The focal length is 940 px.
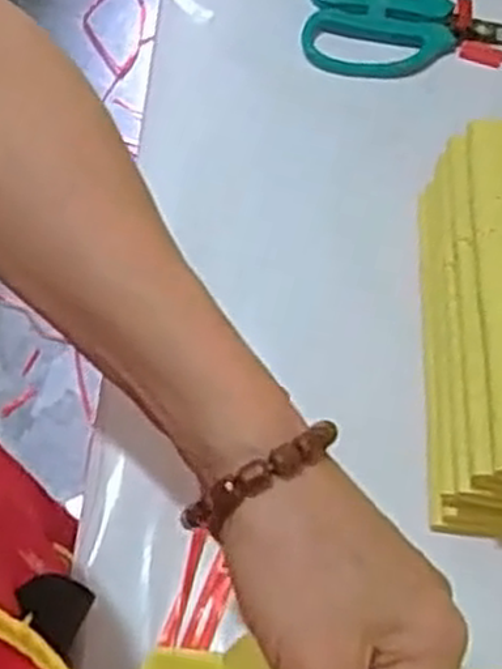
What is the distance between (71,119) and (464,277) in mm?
190

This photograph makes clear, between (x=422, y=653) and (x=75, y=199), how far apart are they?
16.7cm

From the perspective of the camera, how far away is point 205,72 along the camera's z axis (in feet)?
1.653

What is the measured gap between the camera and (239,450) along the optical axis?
0.282 meters

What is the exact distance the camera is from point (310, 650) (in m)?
0.272

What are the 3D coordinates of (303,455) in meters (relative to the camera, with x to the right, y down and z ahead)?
(0.015, 0.034, 0.283)

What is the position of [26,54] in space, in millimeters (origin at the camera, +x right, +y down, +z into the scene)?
(-73, -91, 295)

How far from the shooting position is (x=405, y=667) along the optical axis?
284mm

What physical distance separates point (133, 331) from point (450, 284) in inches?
6.75

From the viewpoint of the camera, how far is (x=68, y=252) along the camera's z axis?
29.6 cm

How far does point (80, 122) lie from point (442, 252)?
0.186m

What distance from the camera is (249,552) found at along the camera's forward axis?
11.08 inches

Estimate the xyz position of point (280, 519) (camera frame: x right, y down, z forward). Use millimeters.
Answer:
(8, 51, 279)

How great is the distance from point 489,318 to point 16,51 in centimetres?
21.7

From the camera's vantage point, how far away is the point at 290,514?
0.280 metres

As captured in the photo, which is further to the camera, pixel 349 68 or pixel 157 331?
pixel 349 68

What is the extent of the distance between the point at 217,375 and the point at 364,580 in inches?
2.74

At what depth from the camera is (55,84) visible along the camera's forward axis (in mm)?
297

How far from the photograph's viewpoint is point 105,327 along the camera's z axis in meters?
0.299

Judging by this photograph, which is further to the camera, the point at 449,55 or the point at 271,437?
the point at 449,55
